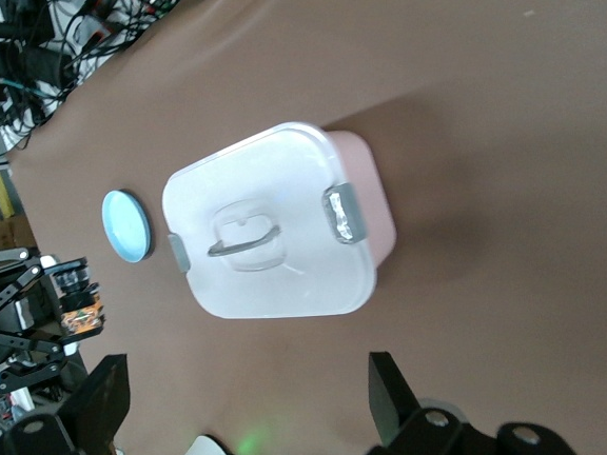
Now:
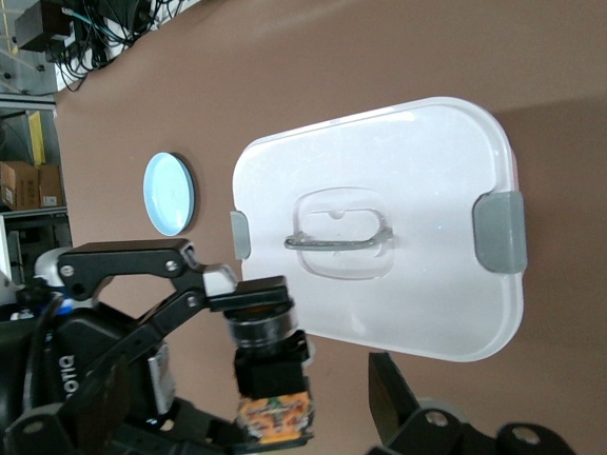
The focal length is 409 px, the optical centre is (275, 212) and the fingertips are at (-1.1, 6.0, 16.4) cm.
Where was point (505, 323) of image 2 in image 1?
[362, 279]
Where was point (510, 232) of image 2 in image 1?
[348, 213]
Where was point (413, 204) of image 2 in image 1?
[288, 204]
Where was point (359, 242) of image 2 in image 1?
[260, 240]
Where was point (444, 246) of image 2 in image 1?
[313, 232]
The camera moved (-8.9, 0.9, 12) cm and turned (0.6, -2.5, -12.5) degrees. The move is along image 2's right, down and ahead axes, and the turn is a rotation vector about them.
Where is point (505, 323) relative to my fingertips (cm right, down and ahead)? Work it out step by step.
Same point in image 1: (362, 279)
Lens distortion: small
Corrected for the turn = (362, 279) rotated by (-0.6, 2.5, 12.5) degrees = (364, 303)
Disparity in x = 364 − 505 = -141 px
Pixels from centre = 364 − 275 = 89 px
Depth = (focal length × move right − pixels from centre × move ahead) ÷ disparity = (409 × (-8.9) − 89 × 12) ÷ (-141) = (-3640.1 − 1068) ÷ (-141) = -4708.1 ÷ (-141) = 33.4 cm
Right of the camera ≈ 19.0 cm
Down from the camera ≈ 9.2 cm
From the fingertips = (right, down, depth) − fingertips = (19.0, 9.2, 33.4) − (-1.1, 6.0, 16.4) = (20.1, 3.2, 17.0) cm
Between the fingers? no
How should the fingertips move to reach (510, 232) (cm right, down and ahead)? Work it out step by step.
Same point in image 1: (348, 213)
Lens distortion: small
Corrected for the turn = (348, 213) rotated by (-0.6, 2.5, 12.5) degrees = (364, 235)
Disparity in x = 364 − 510 = -146 px
Pixels from centre = 364 − 275 = 89 px
Depth = (focal length × move right − pixels from centre × move ahead) ÷ disparity = (409 × (-8.9) − 89 × 12) ÷ (-146) = (-3640.1 − 1068) ÷ (-146) = -4708.1 ÷ (-146) = 32.2 cm
Right of the camera = (x − centre x) × depth ÷ focal length = (510 − 275) × 32.2 ÷ 409 = 18.5 cm
Down from the camera = (y − centre y) × depth ÷ focal length = (232 − 212) × 32.2 ÷ 409 = 1.6 cm
From the fingertips = (right, down, depth) − fingertips = (18.5, 1.6, 32.2) − (-1.1, 6.0, 16.4) = (19.6, -4.4, 15.8) cm
Between the fingers? no
